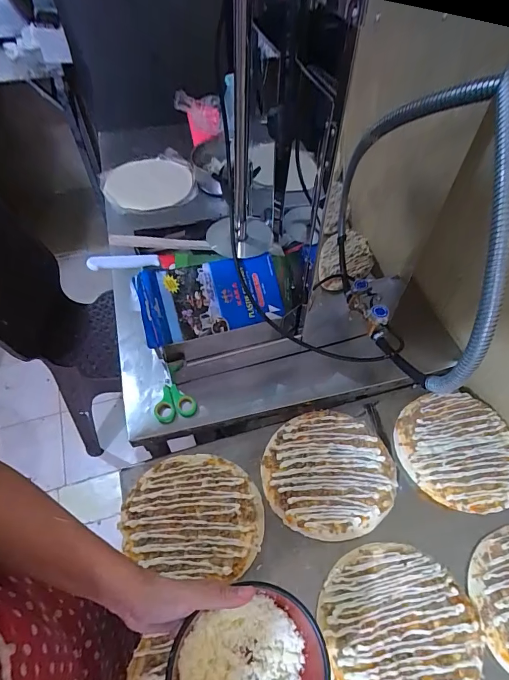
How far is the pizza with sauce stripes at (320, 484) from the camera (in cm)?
59.6
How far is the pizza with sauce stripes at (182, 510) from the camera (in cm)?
55.7
